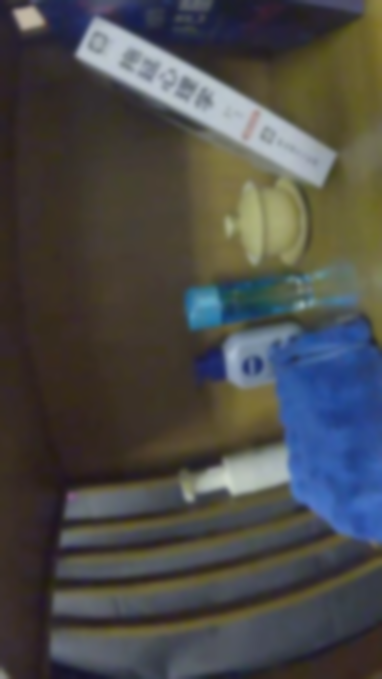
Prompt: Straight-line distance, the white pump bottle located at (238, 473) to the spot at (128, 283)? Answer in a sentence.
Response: A string stretched from the white pump bottle located at (238, 473) to the spot at (128, 283) would measure 0.244 m.

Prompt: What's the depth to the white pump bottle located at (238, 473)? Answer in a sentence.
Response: The distance between the lens and the white pump bottle located at (238, 473) is 0.451 m.

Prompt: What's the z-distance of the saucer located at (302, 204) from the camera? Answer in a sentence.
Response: Seen from the camera, the saucer located at (302, 204) lies at a depth of 0.384 m.

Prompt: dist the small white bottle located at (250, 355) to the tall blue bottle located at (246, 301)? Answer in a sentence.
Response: Taking depth into account, the small white bottle located at (250, 355) and the tall blue bottle located at (246, 301) are 0.065 m apart.

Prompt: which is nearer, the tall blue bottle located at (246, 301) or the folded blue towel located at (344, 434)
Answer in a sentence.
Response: Comparing how far the tall blue bottle located at (246, 301) and the folded blue towel located at (344, 434) are from the camera, the nearer is the folded blue towel.

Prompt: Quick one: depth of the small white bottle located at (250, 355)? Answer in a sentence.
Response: Relative to the camera, the small white bottle located at (250, 355) sits at a depth of 0.458 m.

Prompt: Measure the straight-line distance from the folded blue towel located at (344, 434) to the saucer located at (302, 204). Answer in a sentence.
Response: As the crow flies, the folded blue towel located at (344, 434) to the saucer located at (302, 204) is 0.223 m.

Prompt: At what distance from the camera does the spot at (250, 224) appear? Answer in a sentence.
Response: The z-distance from the camera to the spot at (250, 224) is 0.397 m.

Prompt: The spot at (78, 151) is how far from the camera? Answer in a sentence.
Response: The estimated depth of the spot at (78, 151) from the camera is 0.452 m.

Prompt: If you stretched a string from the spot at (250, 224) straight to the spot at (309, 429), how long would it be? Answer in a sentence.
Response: In the real scene, the spot at (250, 224) and the spot at (309, 429) are separated by 0.200 m, point to point.

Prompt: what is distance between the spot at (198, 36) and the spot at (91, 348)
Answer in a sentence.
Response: The direct distance between the spot at (198, 36) and the spot at (91, 348) works out to 0.355 m.

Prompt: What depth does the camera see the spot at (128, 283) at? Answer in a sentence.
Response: From the lens, the spot at (128, 283) is about 0.490 m away.

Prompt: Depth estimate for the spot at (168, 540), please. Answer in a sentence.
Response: The spot at (168, 540) is at a depth of 0.403 m.

